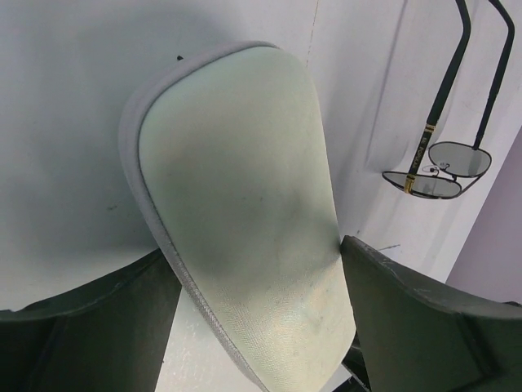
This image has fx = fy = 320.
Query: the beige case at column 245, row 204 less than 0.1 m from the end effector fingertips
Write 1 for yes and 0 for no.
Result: 1
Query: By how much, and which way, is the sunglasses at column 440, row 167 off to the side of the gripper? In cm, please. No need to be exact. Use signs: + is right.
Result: +16
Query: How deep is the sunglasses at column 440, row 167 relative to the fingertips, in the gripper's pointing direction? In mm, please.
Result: 119
